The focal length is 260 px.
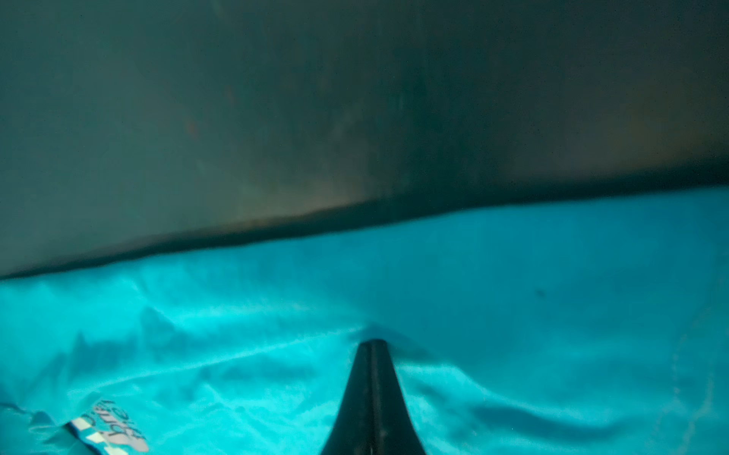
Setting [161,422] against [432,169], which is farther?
[161,422]

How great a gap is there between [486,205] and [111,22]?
108 millimetres

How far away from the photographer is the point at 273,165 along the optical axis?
0.242ft

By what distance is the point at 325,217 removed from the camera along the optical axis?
0.078 metres

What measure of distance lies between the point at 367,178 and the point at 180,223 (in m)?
0.070

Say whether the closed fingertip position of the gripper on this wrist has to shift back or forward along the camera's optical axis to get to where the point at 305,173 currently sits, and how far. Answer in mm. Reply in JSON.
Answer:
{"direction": "back", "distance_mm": 22}

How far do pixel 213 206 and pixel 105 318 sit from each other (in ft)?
0.286

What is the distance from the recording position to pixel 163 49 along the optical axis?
0.067 m

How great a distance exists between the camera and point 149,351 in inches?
4.58

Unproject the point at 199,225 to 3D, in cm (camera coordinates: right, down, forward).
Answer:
(-5.7, 0.3, 8.9)

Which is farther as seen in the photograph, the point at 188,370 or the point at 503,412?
the point at 188,370

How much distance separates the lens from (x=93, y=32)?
0.069 metres

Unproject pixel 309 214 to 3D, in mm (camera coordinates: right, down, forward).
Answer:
(-17, -1, 78)

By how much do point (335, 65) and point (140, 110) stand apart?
0.061 meters

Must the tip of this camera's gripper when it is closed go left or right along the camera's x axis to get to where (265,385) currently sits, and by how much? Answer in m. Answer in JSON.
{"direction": "left", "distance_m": 0.044}

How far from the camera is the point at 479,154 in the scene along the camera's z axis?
0.202ft

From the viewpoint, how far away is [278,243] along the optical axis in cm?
8.5

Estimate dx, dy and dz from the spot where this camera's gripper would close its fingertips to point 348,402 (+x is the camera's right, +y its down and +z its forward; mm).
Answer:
(-3, -4, -27)

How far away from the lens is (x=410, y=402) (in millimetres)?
99

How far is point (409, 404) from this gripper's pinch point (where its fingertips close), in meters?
0.027

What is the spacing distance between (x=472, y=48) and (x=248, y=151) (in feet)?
0.203

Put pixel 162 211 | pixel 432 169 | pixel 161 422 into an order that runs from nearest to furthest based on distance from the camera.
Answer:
1. pixel 432 169
2. pixel 162 211
3. pixel 161 422

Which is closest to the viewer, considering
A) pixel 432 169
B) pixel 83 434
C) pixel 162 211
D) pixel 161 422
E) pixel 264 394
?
pixel 432 169

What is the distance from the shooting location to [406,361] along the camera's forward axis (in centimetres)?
9.1

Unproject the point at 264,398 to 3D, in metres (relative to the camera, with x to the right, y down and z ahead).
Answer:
(-0.047, 0.079, 0.119)

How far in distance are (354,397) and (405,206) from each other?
0.166 feet

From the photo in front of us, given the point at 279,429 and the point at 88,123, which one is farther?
the point at 279,429
